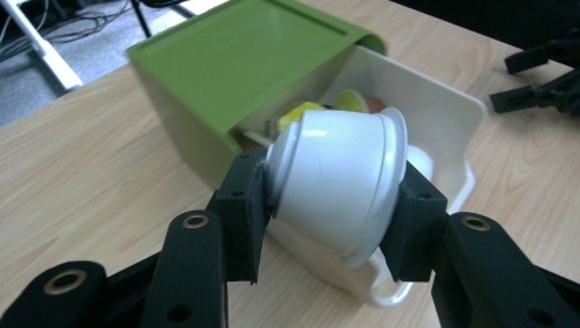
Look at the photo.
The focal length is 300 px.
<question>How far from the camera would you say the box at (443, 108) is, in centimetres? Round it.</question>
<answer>about 22 cm</answer>
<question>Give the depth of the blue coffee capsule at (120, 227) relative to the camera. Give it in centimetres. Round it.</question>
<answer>I can't answer that: there isn't a blue coffee capsule in the photo.</answer>
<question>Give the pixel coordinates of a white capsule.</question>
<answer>(338, 183)</answer>
